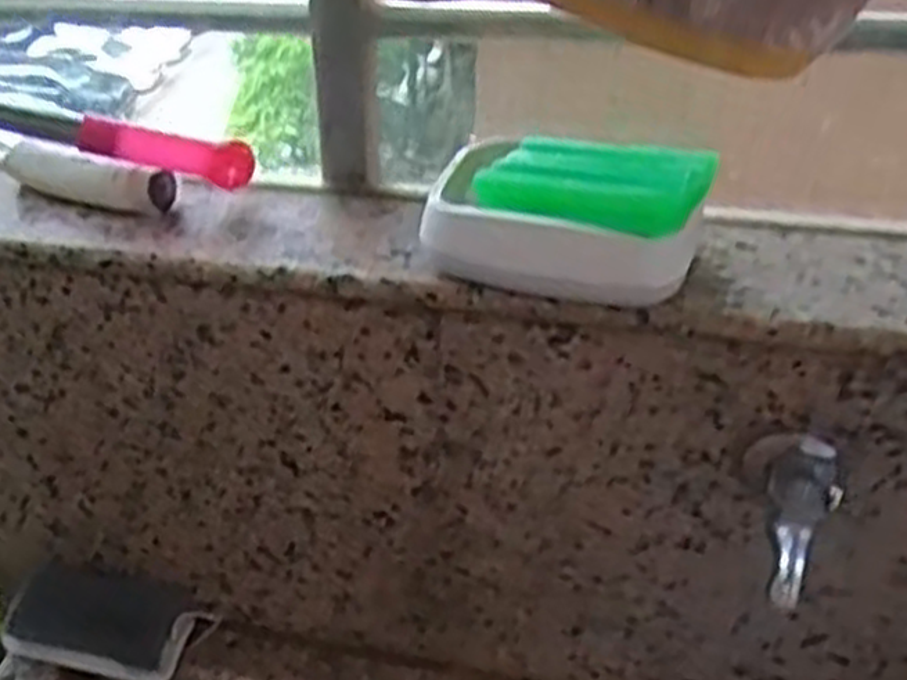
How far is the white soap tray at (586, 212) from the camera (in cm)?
54.2
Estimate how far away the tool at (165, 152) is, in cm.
61.1
